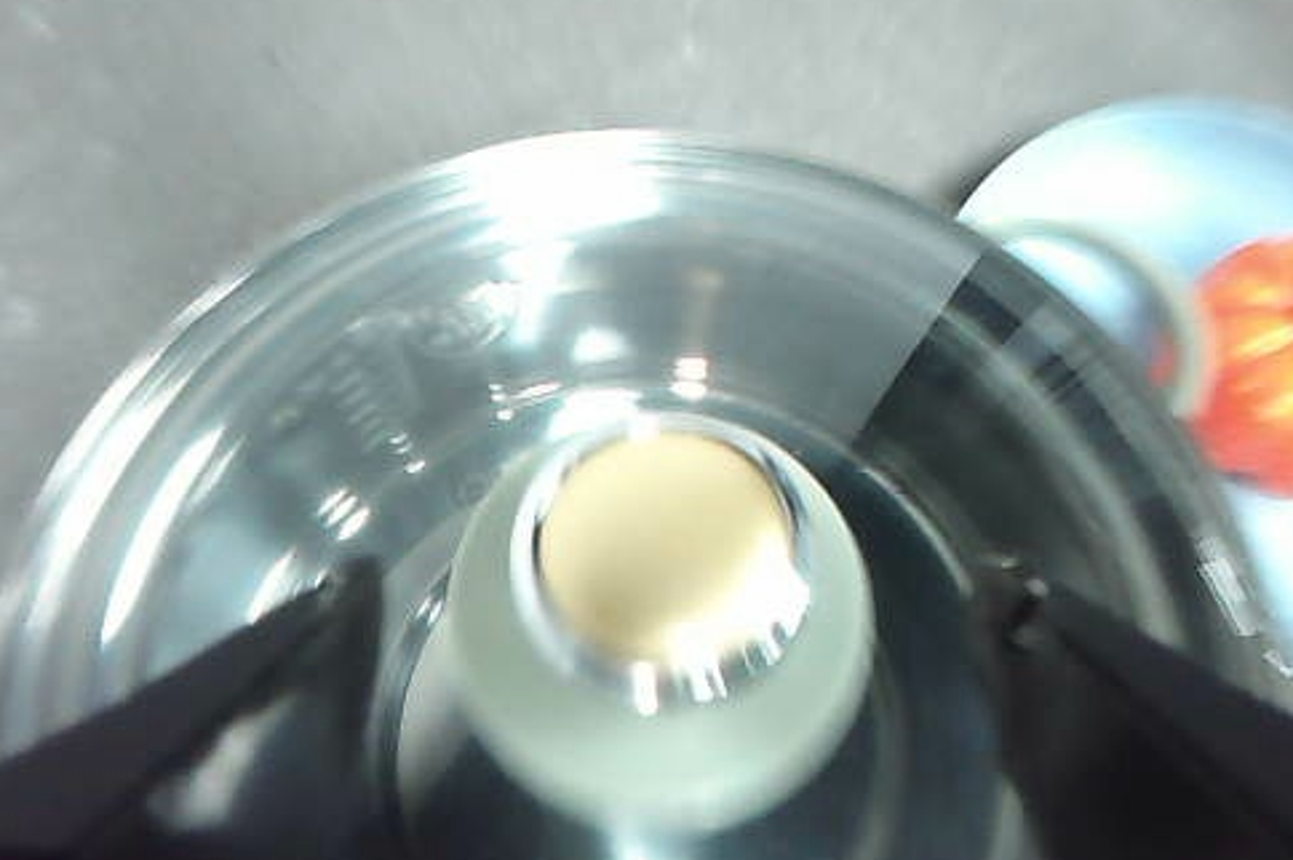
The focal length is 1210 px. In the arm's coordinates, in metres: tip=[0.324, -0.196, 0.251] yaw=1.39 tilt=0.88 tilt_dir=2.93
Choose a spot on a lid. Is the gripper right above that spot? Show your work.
Lid: pixel (289, 479)
Going straight down, the gripper lands at: (671, 709)
Gap right in the image ≈ -0.086 m
Gap up in the image ≈ 0.070 m
Image right, in the arm's axes = (cos(yaw), sin(yaw)) = (cos(1.39), sin(1.39)) = (0.180, 0.984)
Image up, in the arm's axes = (-sin(yaw), cos(yaw)) = (-0.984, 0.180)
Move = gap right × image right + gap up × image up = -0.086 × (0.180, 0.984) + 0.070 × (-0.984, 0.180) = (-0.084, -0.072) m
Goal = tip + move = (0.324, -0.196) + (-0.084, -0.072) = (0.240, -0.268) m
Length of the move = √((-0.084)² + (-0.072)²) = 0.111 m
Lined up (within 0.02 m)? 0.111 ≥ 0.02, so no
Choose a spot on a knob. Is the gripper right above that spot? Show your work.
Knob: pixel (666, 588)
Going straight down, the gripper lands at: (671, 709)
Gap right in the image ≈ -0.001 m
Gap up in the image ≈ 0.016 m
Image right, in the arm's axes = (cos(yaw), sin(yaw)) = (cos(1.39), sin(1.39)) = (0.180, 0.984)
Image up, in the arm's axes = (-sin(yaw), cos(yaw)) = (-0.984, 0.180)
Move = gap right × image right + gap up × image up = -0.001 × (0.180, 0.984) + 0.016 × (-0.984, 0.180) = (-0.016, 0.002) m
Goal = tip + move = (0.324, -0.196) + (-0.016, 0.002) = (0.308, -0.194) m
Length of the move = √((-0.016)² + 0.002²) = 0.016 m
Lined up (within 0.02 m)? 0.016 < 0.02, so yes
